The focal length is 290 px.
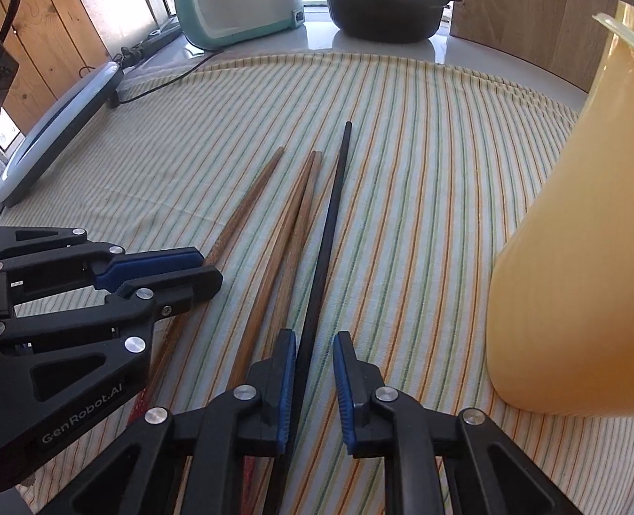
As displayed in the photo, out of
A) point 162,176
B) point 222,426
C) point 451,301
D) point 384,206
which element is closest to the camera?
point 222,426

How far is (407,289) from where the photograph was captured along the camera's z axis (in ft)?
0.44

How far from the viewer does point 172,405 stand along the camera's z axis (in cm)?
11.6

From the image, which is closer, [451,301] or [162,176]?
[451,301]

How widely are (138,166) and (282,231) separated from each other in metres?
0.15

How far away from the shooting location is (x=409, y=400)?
0.243 ft

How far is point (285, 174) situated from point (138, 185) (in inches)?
4.60

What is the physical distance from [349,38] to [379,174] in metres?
0.26

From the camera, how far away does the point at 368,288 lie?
0.14 metres

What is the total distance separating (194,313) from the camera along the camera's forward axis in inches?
5.39

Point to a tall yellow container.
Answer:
(590,264)

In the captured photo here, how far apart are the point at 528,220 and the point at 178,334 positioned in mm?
174

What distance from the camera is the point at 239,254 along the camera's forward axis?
0.15 metres

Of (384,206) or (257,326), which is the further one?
(384,206)

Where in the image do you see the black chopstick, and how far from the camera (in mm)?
[331,217], 154 mm

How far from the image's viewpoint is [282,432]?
2.66 inches

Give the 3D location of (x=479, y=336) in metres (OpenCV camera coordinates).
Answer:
(0.078, 0.037, 0.119)

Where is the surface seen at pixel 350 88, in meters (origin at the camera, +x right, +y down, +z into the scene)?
(0.029, -0.143, 0.215)

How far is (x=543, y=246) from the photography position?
0.08 m
